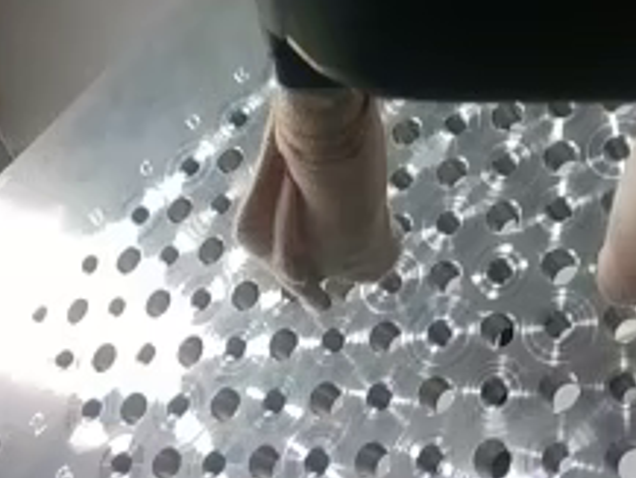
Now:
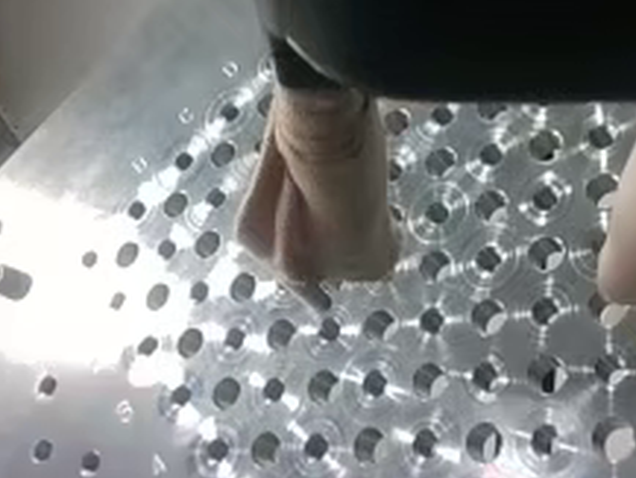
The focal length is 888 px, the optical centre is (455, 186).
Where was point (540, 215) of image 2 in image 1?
[554, 226]
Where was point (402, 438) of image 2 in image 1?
[407, 452]
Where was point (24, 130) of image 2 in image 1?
[25, 155]
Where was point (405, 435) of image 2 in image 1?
[410, 450]
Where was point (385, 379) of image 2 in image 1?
[390, 392]
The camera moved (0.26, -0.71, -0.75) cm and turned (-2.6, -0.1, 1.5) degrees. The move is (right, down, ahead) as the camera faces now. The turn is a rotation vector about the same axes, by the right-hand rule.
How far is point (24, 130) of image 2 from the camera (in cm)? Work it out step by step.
Same point in image 1: (25, 155)
Lens distortion: small
Without the rotation = (25, 155) rotated by (2.6, 0.1, -1.5) degrees = (25, 126)
Shift in y = 126 - 130 = -4 px, too small to triangulate
Estimated depth ≈ 136.5 cm
